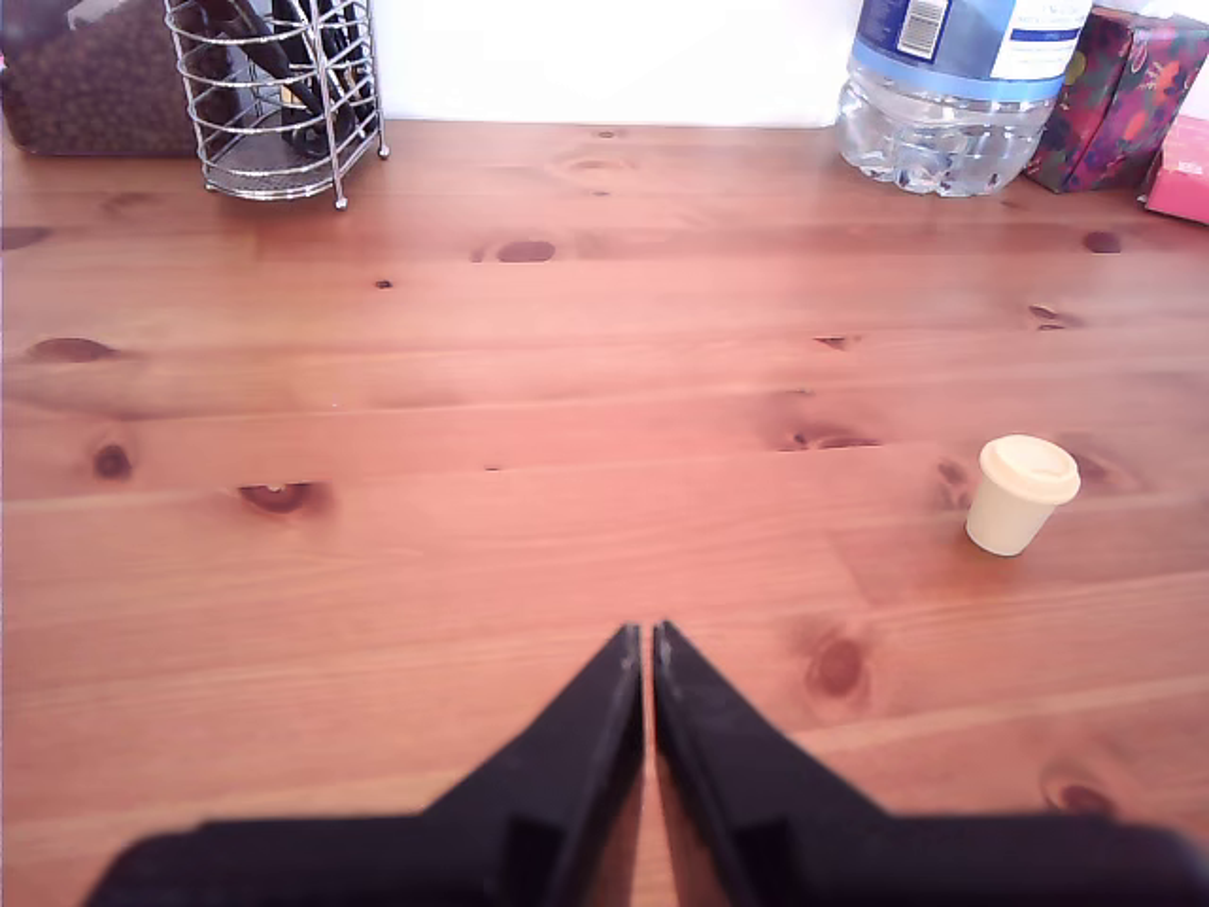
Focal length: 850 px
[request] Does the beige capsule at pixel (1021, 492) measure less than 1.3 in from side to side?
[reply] no
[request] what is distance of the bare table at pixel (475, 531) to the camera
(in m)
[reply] It's roughly 0.34 m from the lens.
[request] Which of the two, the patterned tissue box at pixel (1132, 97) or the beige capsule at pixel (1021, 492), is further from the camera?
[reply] My answer is the patterned tissue box.
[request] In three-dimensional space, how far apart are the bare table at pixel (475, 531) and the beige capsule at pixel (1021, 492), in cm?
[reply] Close to 21 cm.
